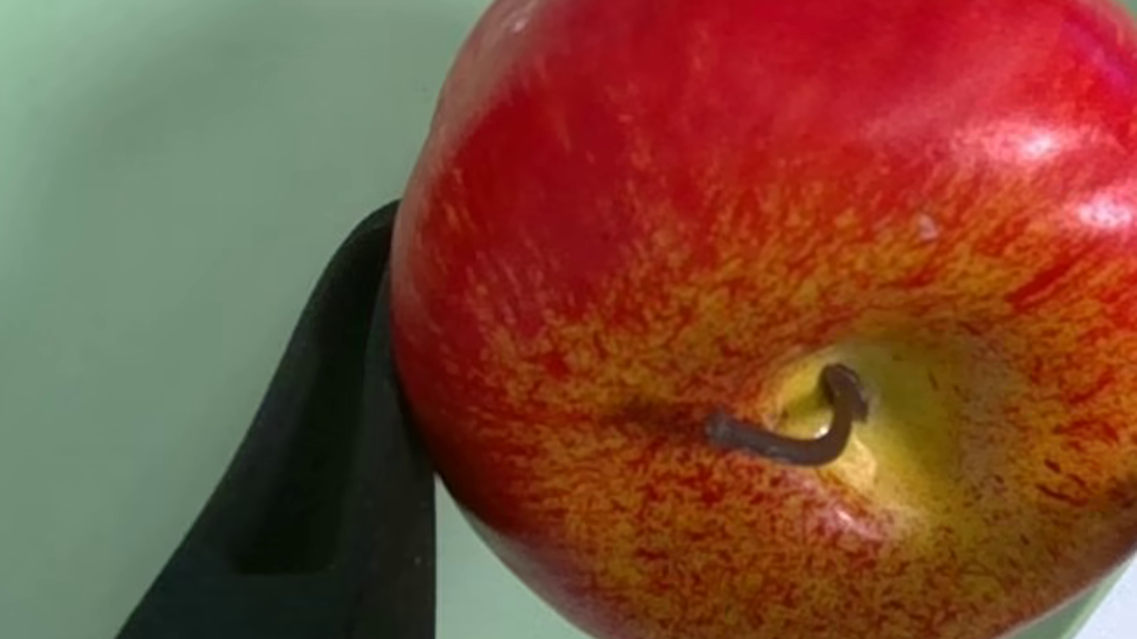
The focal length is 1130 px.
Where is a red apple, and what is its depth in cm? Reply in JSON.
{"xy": [821, 144], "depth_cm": 7.5}
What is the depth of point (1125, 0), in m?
0.222
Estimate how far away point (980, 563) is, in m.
0.095
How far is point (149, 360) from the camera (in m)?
0.175
